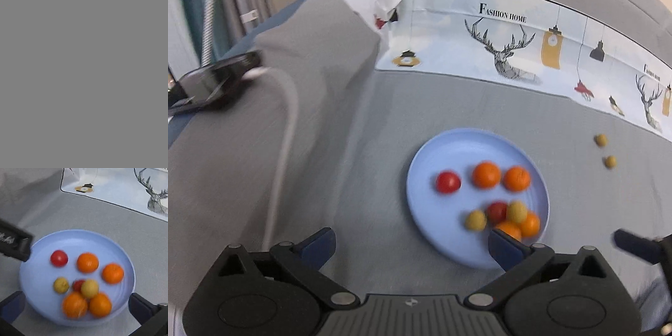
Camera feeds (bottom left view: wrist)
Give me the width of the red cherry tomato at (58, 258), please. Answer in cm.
3.1 centimetres
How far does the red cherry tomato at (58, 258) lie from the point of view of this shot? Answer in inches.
12.2 inches
